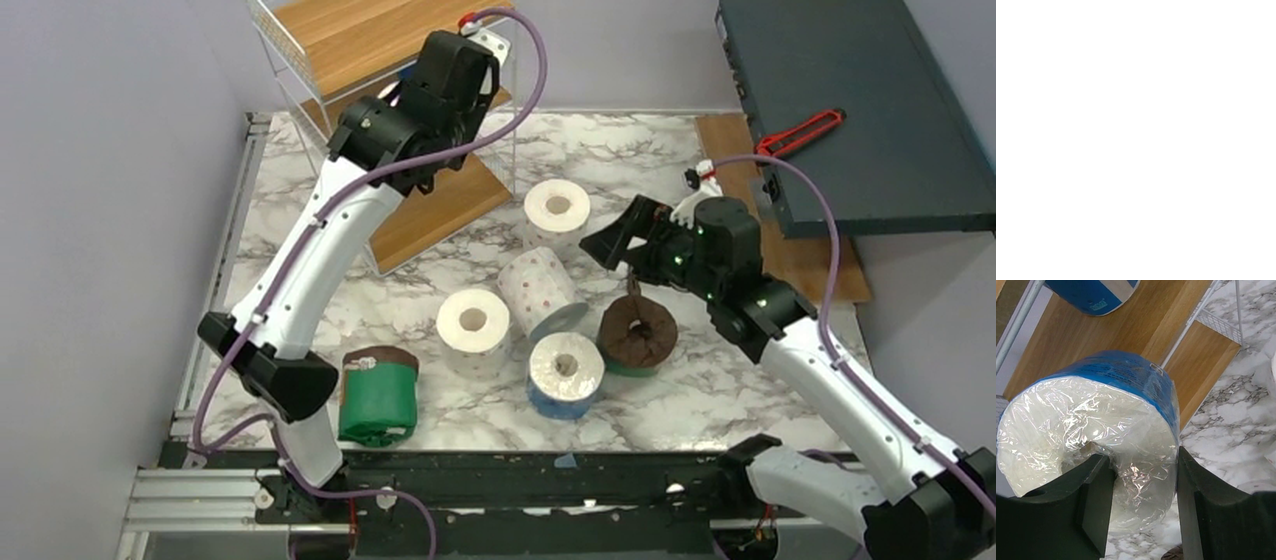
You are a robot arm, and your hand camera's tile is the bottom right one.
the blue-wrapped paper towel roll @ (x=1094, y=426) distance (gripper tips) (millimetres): 43
